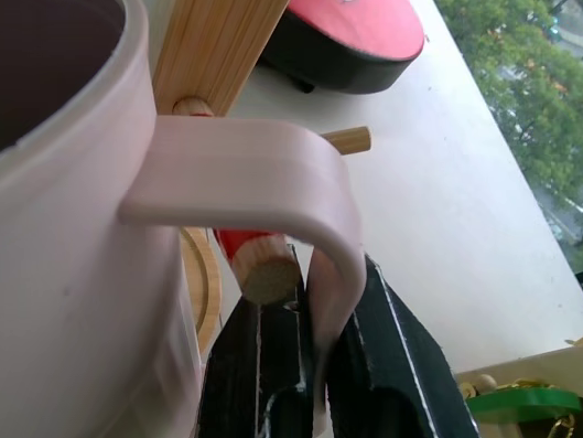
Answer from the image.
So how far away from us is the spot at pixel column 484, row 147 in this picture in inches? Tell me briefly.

Close to 18.6 inches.

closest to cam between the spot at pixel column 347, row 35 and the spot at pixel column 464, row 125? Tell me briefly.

The closer one is the spot at pixel column 347, row 35.

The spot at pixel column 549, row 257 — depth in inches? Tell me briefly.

The spot at pixel column 549, row 257 sits about 17.2 inches away.

